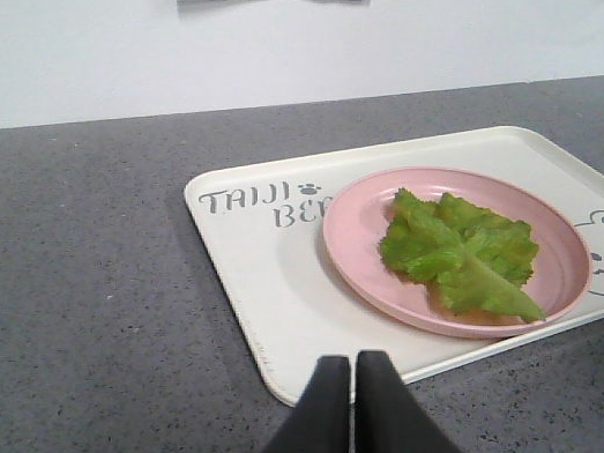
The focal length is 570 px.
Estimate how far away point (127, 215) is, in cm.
47.3
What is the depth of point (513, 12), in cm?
71.5
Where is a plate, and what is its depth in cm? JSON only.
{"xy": [357, 218], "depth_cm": 46.3}
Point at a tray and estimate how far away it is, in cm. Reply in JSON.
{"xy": [258, 214], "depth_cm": 48.2}
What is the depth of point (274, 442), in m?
0.08
